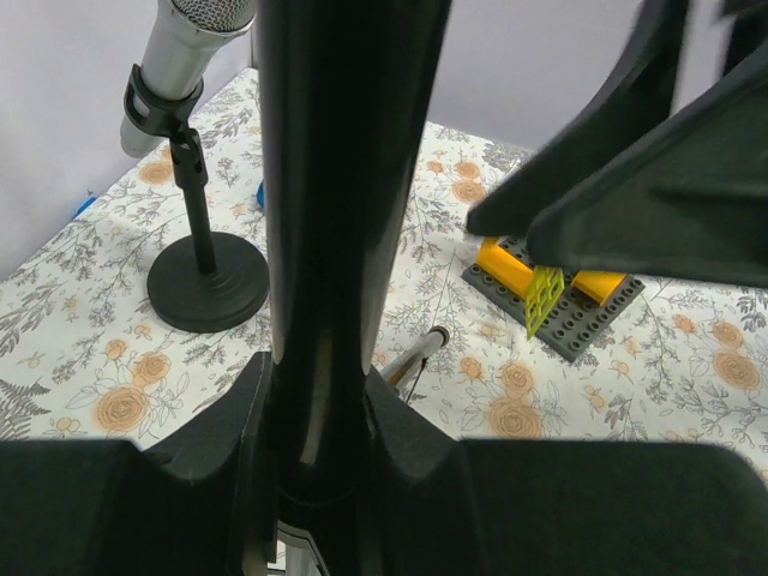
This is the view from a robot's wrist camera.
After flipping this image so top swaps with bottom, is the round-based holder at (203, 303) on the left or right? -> Left
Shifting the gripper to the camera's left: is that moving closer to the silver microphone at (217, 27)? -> Yes
